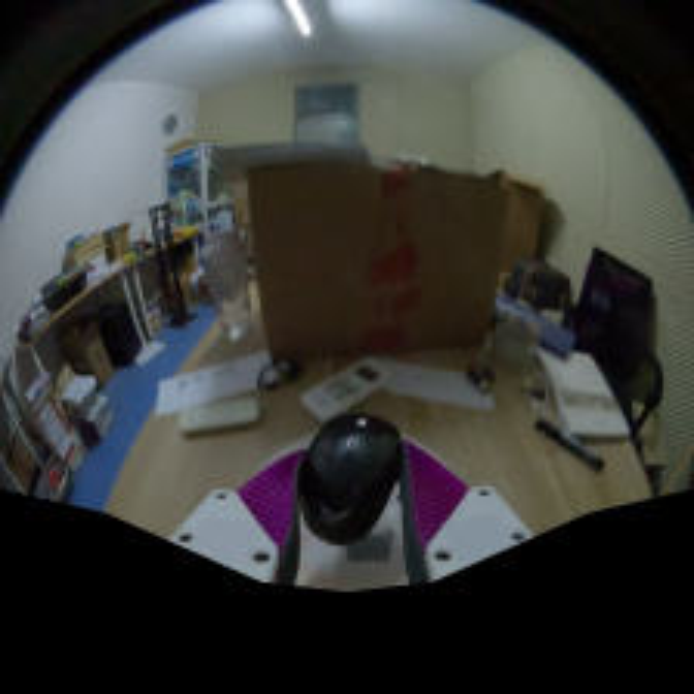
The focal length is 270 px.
- estimated depth of pixel (140, 475): 24.2cm.
- measured depth of pixel (515, 311): 58.5cm.
- pixel (175, 162) camera depth: 215.3cm.
